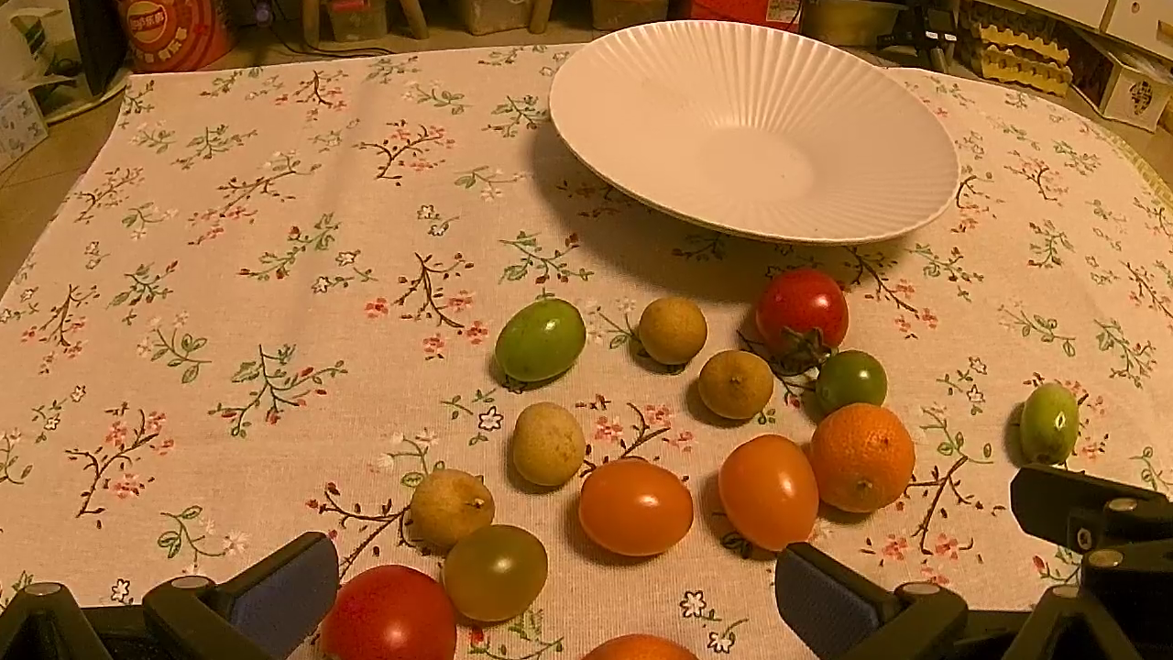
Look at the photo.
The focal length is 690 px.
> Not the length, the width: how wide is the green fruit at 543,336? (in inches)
That'd be about 1.4 in.
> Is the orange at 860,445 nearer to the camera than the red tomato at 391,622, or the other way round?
The red tomato.
